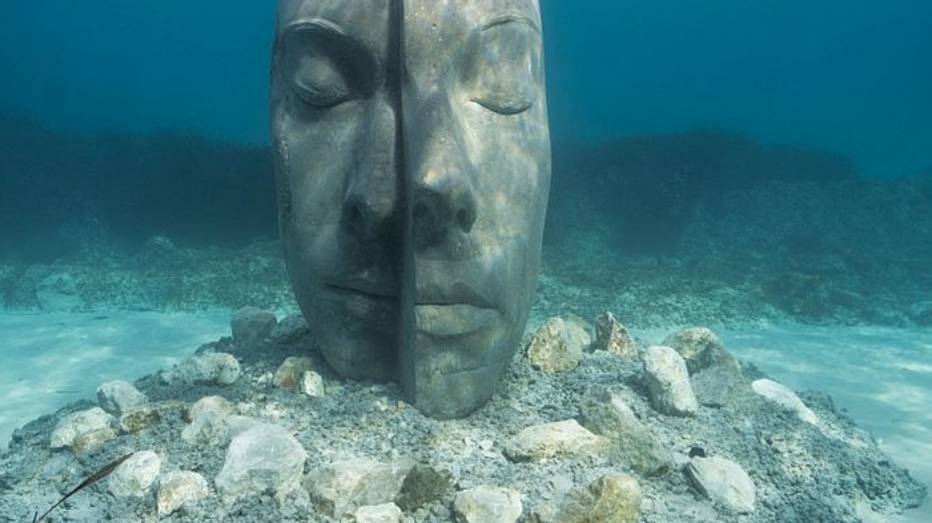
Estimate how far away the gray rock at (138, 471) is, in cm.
369.5
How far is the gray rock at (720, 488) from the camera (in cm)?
369.7
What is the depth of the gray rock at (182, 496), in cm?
357.4
